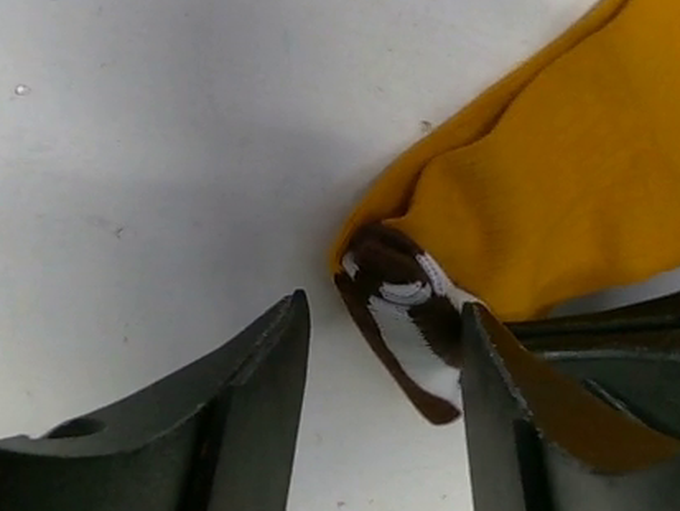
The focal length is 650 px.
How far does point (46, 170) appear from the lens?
130 mm

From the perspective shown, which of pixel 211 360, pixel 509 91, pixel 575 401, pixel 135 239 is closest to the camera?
pixel 575 401

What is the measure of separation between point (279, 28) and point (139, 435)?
9.0 cm

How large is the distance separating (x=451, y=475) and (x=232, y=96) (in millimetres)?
160

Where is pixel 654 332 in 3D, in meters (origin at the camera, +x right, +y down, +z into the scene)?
(0.091, 0.022, 0.178)

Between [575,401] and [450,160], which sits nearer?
[575,401]

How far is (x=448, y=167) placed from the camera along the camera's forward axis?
16.3 centimetres

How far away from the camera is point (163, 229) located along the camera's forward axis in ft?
0.48

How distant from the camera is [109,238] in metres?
0.14

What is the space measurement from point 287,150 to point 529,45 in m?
0.07

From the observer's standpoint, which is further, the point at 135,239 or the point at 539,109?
the point at 539,109

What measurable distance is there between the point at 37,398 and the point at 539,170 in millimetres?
137

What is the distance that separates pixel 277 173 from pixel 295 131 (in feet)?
0.04

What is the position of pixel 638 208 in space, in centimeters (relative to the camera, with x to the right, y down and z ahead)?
(9.4, -1.5, 19.4)

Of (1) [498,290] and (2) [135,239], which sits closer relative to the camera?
(2) [135,239]

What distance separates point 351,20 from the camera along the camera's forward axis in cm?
14.0

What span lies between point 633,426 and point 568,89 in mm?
116

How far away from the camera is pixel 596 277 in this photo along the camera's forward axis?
20.0 cm

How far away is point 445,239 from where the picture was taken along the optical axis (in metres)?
0.17

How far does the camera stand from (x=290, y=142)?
147mm

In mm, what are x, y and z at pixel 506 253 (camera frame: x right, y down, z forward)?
(47, -1, 179)

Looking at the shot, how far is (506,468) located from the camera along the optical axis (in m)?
0.07

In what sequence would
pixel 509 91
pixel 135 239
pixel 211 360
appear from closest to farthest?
pixel 211 360, pixel 135 239, pixel 509 91
